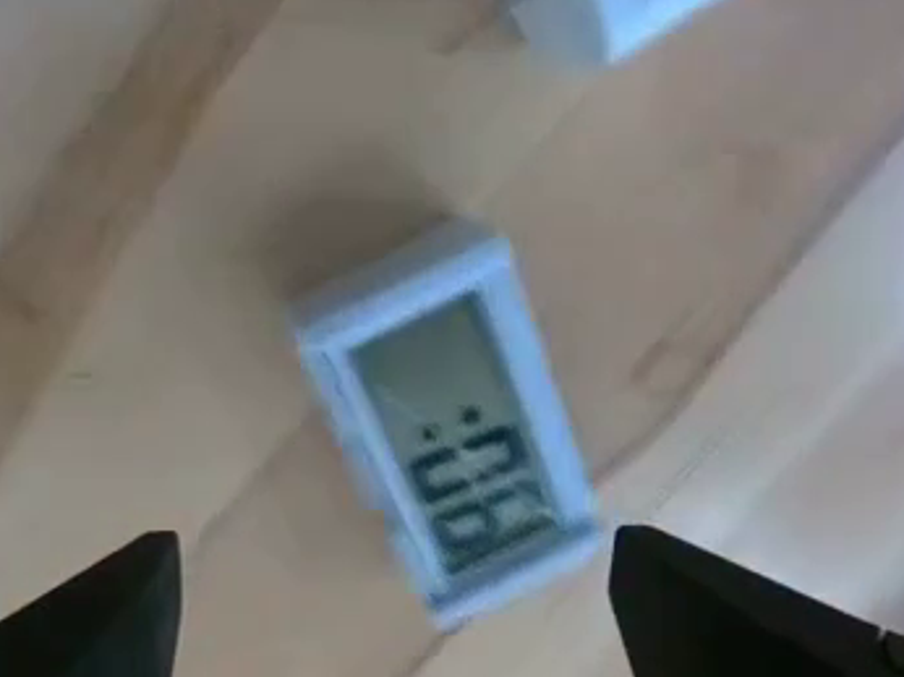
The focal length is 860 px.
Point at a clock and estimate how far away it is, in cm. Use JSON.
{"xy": [414, 330], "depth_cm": 13.0}
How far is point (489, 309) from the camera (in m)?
0.130
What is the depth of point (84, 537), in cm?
14.7
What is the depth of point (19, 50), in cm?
11.7
